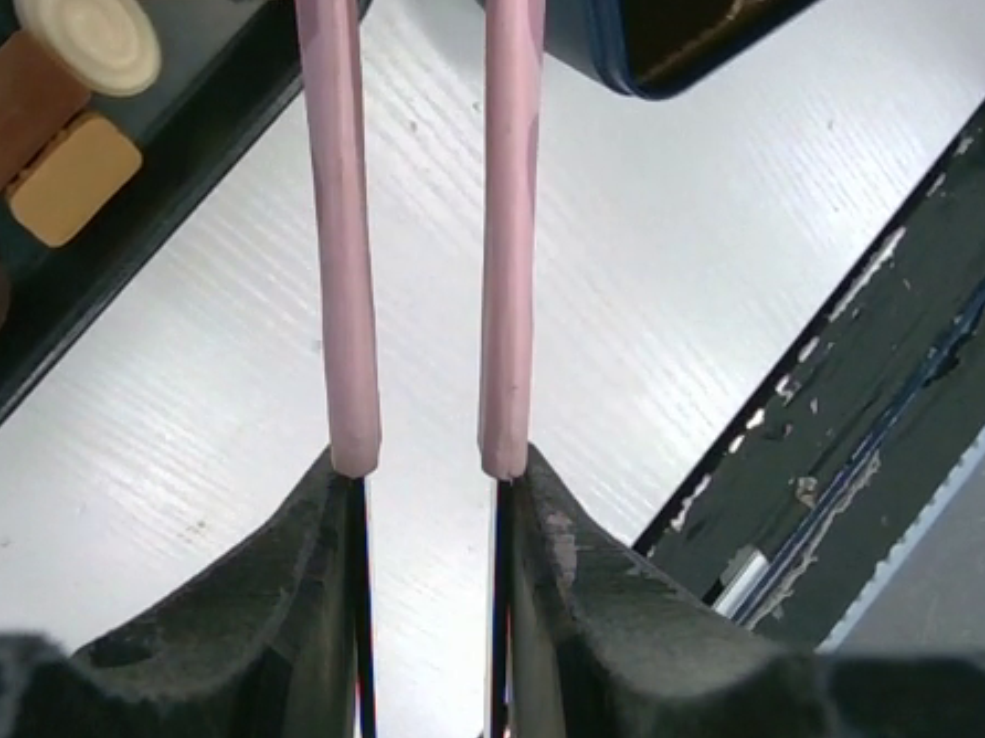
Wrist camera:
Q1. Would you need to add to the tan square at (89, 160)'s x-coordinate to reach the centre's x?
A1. yes

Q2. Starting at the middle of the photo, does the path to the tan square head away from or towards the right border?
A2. away from

